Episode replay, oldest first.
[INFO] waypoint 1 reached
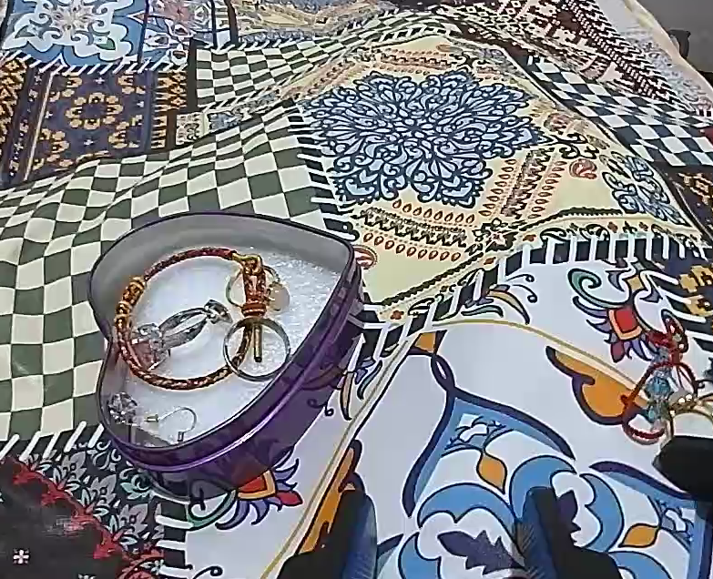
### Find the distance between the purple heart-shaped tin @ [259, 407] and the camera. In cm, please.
15.6 centimeters.

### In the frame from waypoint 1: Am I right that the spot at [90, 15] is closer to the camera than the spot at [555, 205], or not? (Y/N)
N.

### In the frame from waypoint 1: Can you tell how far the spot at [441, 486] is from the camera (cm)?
13.4 centimeters.

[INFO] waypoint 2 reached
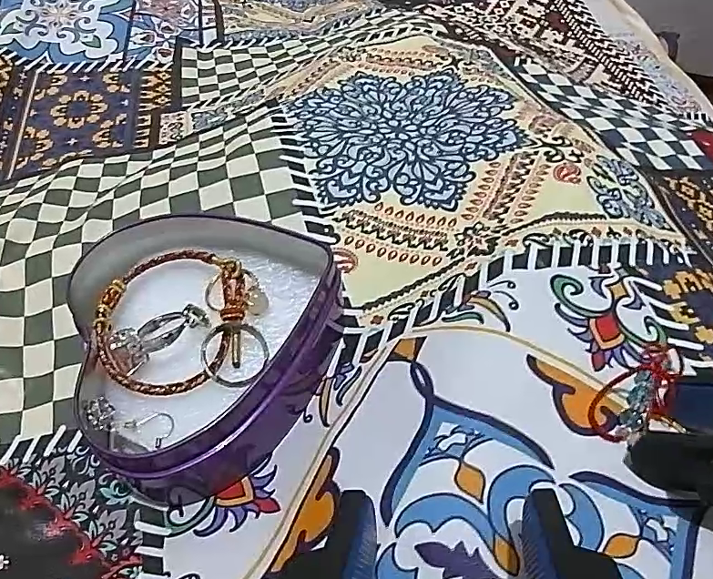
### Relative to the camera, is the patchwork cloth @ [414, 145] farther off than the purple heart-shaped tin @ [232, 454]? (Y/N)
Y.

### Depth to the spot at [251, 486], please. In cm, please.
16.8 centimeters.

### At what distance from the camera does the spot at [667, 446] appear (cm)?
12.7 centimeters.

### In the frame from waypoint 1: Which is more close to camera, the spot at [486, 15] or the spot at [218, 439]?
The spot at [218, 439].

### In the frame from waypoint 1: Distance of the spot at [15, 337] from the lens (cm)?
20.5 centimeters.

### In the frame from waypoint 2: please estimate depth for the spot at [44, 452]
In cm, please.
17.6 centimeters.

